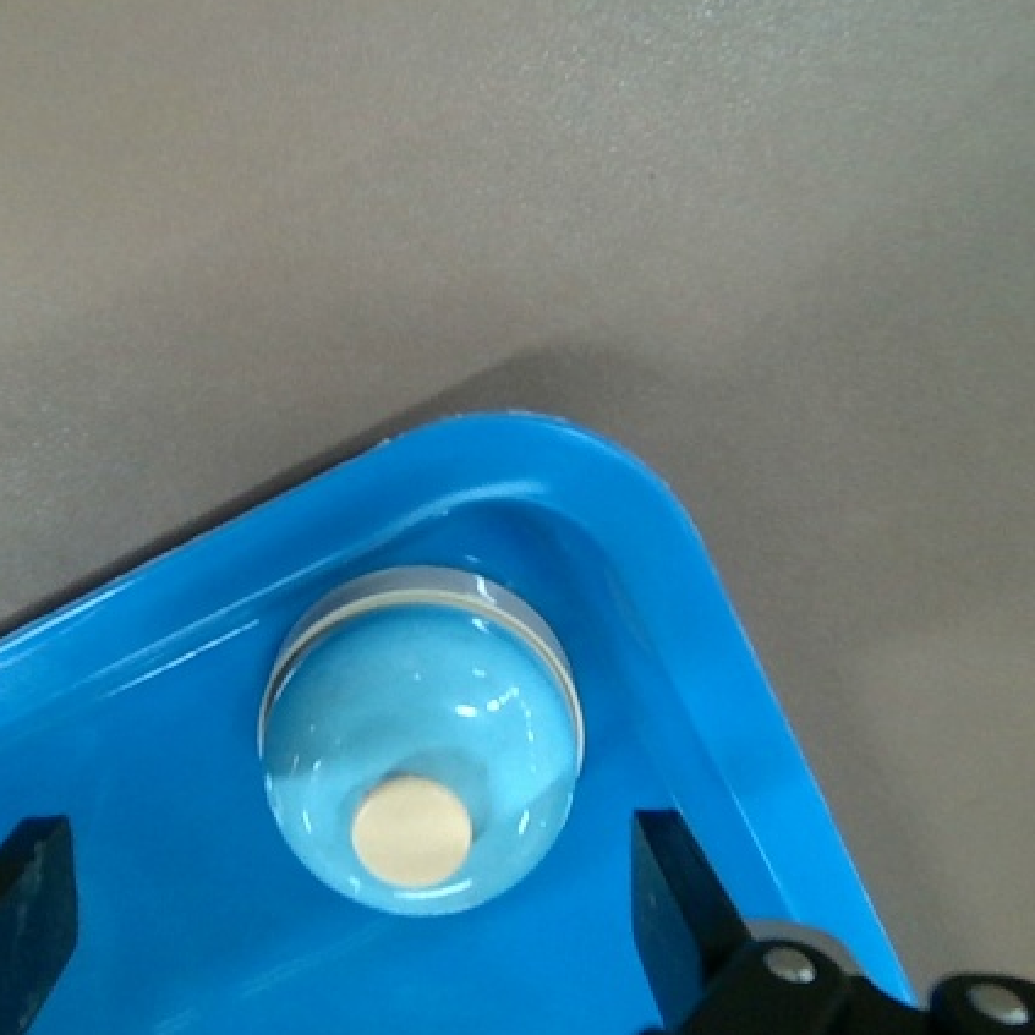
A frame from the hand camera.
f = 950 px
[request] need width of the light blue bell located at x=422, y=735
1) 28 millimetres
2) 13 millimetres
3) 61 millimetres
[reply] 3
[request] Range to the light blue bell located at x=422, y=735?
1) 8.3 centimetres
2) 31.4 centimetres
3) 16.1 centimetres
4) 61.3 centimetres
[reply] 3
